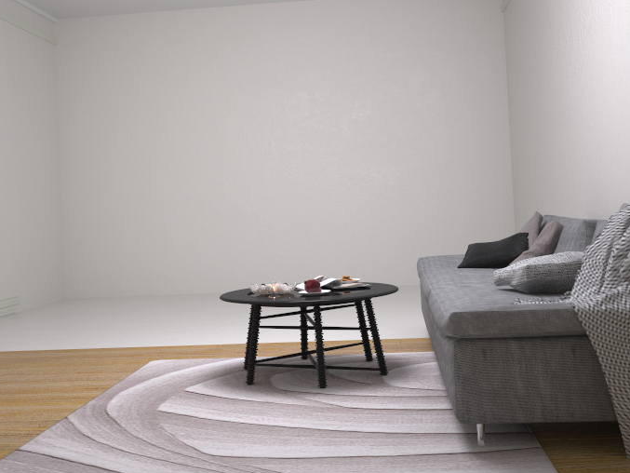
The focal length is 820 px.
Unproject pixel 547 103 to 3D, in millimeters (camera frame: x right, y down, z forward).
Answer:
(1917, -1094, 6783)

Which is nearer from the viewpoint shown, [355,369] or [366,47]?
[355,369]

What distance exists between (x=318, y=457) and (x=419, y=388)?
1104 mm

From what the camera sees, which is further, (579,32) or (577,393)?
(579,32)

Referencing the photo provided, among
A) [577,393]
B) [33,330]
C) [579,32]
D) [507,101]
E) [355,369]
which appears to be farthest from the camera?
[507,101]

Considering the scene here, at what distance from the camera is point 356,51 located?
29.7 feet

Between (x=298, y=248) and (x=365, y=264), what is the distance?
0.76 metres

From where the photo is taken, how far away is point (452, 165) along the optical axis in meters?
9.01

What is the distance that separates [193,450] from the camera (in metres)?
3.06

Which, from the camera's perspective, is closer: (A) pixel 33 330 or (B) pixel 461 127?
(A) pixel 33 330

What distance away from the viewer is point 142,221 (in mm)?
9335

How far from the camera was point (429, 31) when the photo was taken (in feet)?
29.4

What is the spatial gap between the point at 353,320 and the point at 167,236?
11.5 feet

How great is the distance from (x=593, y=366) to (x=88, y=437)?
193 cm

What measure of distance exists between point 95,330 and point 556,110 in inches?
160

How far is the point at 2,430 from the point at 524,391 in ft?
7.09

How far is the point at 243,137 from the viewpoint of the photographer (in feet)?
30.2

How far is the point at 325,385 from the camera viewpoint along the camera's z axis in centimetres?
400

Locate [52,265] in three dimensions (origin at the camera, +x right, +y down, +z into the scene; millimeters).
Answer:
(-2902, 323, 9098)

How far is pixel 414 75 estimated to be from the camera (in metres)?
9.00

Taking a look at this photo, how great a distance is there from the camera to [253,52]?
360 inches

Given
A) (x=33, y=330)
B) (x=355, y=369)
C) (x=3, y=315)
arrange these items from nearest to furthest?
(x=355, y=369), (x=33, y=330), (x=3, y=315)

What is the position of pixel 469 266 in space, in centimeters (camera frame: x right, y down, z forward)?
(95, 18, 511)
